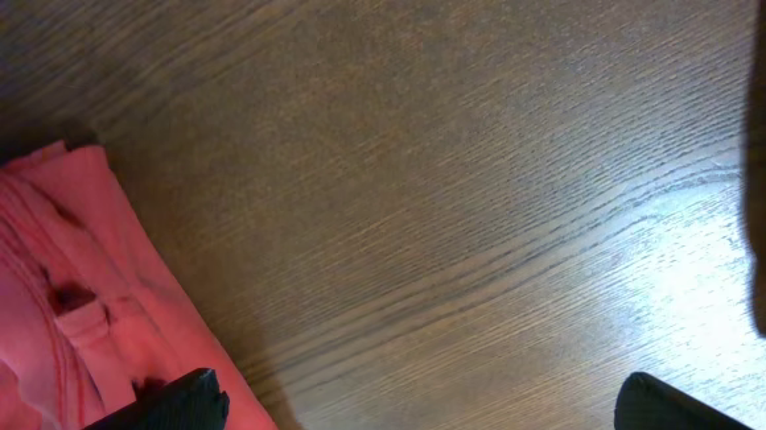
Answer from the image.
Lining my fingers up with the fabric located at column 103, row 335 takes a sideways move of 152 millimeters left.
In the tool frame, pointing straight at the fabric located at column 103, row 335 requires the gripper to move down.
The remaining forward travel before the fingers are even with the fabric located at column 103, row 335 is 92 millimeters.
